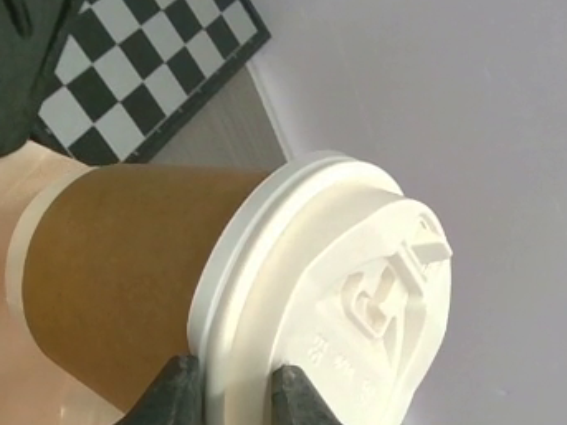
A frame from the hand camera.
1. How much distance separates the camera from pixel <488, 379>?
75.3 cm or so.
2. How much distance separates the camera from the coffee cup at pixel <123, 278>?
16.4 cm or so.
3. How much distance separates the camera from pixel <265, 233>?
14.4 cm or so.
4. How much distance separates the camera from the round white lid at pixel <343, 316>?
15.4 cm or so.
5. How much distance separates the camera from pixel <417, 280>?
16.8 cm or so.
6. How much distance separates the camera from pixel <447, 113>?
69.0 cm or so.
